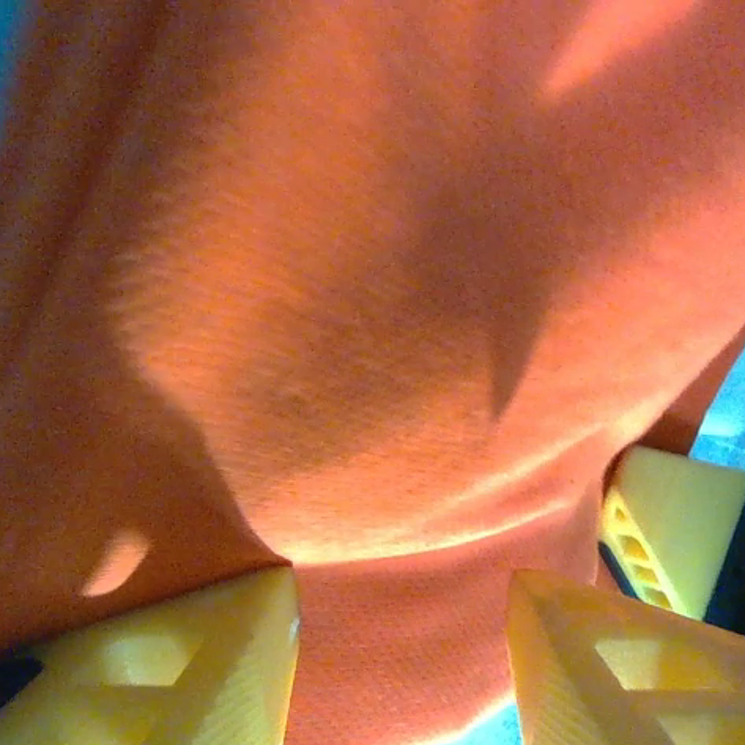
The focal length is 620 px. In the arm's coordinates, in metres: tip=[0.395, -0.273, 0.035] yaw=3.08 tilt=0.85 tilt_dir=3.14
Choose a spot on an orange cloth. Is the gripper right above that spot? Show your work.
Orange cloth: pixel (339, 282)
Spot straight below the gripper: (352, 571)
Error right in the image ~ -0.003 m
Error up in the image ~ 0.049 m
Image right, in the arm's axes = (cos(yaw), sin(yaw)) = (cos(3.08), sin(3.08)) = (-0.998, 0.062)
Image up, in the arm's axes = (-sin(yaw), cos(yaw)) = (-0.062, -0.998)
Move = error right * image right + error up * image up = -0.003 * (-0.998, 0.062) + 0.049 * (-0.062, -0.998) = (0.000, -0.049) m
New position = tip + move = (0.395, -0.273) + (0.000, -0.049) = (0.395, -0.322) m
Distance to move = sqrt(0.000**2 + (-0.049)**2) = 0.049 m
Lined up (within 0.02 m)? 0.049 >= 0.02, so no
